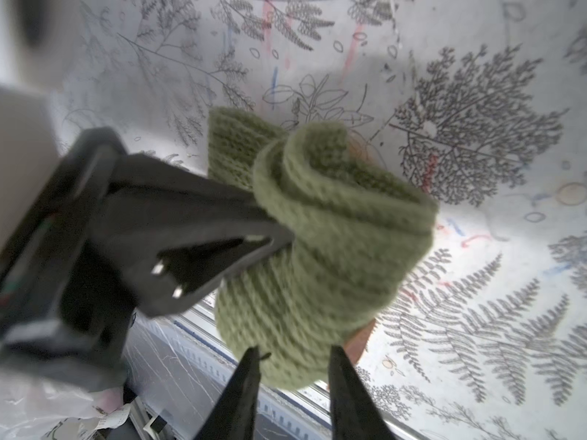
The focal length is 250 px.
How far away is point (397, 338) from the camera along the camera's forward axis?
16.8 cm

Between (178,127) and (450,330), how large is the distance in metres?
0.224

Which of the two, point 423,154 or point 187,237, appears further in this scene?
point 423,154

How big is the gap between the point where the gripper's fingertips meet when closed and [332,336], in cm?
1.9

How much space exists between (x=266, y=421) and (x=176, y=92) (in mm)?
366

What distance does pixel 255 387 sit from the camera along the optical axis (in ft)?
0.281

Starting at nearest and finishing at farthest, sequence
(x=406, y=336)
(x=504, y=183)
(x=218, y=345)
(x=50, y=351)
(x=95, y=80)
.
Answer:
(x=50, y=351)
(x=504, y=183)
(x=406, y=336)
(x=95, y=80)
(x=218, y=345)

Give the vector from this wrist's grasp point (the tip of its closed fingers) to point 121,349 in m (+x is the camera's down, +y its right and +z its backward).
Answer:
(0.002, -0.076, -0.013)

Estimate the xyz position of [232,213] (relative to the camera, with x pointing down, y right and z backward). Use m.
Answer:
(-0.002, -0.025, -0.103)

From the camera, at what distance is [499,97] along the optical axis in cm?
9.6

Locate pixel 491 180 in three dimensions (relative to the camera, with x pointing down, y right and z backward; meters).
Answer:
(-0.016, 0.087, -0.108)

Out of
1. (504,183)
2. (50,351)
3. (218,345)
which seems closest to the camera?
(50,351)

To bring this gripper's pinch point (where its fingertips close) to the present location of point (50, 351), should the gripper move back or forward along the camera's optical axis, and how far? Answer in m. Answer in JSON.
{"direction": "back", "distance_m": 0.020}

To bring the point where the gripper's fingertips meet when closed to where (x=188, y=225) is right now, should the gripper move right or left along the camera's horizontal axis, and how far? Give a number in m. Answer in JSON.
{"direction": "left", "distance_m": 0.040}

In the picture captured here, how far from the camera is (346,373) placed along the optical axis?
0.078 meters

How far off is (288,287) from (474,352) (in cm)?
12.2

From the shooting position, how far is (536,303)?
119 mm

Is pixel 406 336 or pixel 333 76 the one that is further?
pixel 406 336

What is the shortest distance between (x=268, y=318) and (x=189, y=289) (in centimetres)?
4.0

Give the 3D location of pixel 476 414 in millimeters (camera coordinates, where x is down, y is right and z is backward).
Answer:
(119, 120, -162)

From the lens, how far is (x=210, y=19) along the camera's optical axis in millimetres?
140

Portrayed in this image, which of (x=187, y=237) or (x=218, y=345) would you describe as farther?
(x=218, y=345)

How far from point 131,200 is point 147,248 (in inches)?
0.70

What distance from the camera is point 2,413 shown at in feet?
1.487

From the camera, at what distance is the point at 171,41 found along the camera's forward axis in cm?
15.9

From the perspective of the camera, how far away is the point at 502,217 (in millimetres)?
112

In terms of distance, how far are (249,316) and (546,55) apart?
0.503ft
